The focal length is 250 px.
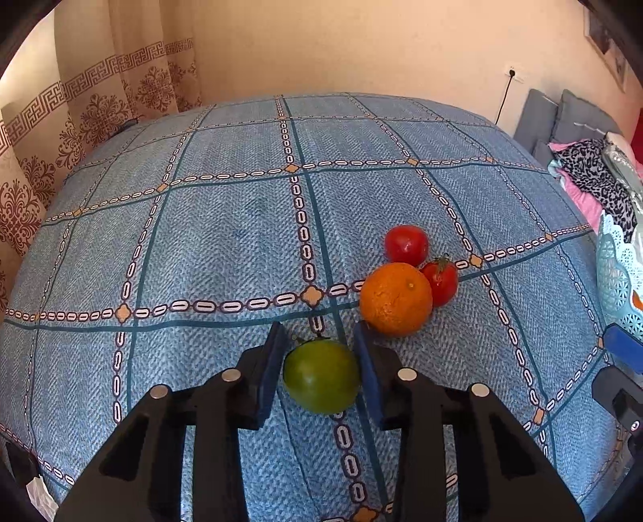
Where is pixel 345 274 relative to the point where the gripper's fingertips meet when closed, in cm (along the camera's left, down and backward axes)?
(-1.6, -2.9, -2.2)

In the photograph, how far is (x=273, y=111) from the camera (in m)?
0.310

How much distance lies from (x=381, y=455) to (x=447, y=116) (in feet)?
1.555

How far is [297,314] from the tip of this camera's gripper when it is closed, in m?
0.015

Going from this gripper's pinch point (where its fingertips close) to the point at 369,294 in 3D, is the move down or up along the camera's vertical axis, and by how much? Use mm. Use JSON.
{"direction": "up", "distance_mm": 21}

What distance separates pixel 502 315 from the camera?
0.136 m

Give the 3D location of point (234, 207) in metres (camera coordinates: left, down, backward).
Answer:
(0.067, -0.046, -0.185)

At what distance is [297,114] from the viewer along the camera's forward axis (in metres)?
0.300

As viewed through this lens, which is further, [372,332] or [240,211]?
[240,211]

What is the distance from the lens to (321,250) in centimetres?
16.4

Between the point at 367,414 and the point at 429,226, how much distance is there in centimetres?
14.2

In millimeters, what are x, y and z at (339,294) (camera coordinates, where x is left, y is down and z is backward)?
(-12, 17, -144)

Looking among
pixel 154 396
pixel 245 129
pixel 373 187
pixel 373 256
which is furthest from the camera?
pixel 245 129

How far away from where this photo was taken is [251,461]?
0.288 feet

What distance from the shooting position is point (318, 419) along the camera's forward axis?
0.103m

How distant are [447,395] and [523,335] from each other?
0.381 ft

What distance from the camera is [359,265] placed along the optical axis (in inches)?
6.13

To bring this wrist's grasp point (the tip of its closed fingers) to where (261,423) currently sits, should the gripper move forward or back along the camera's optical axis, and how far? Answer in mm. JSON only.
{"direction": "back", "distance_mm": 63}

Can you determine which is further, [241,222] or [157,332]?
[241,222]

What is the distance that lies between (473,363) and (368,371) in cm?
8.0

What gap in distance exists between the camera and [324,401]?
0.306ft

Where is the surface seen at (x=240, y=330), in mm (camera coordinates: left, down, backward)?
(43, 36, -128)

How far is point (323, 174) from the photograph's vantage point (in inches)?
8.31

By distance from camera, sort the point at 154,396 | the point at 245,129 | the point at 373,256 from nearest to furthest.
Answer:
the point at 154,396
the point at 373,256
the point at 245,129

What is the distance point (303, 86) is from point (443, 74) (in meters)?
0.659

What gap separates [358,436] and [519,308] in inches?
5.71

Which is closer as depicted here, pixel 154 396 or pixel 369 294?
pixel 154 396
